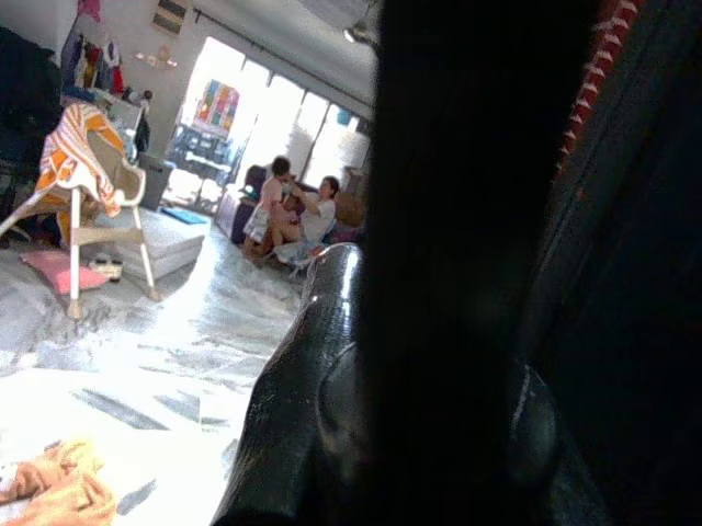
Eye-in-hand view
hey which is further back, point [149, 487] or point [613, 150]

Point [149, 487] is more distant.

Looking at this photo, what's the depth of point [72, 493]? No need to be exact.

Approximately 1112 mm.

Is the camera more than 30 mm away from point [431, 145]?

Yep

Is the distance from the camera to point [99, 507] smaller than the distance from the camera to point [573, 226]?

Nope

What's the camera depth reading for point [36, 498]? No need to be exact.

1073 mm.

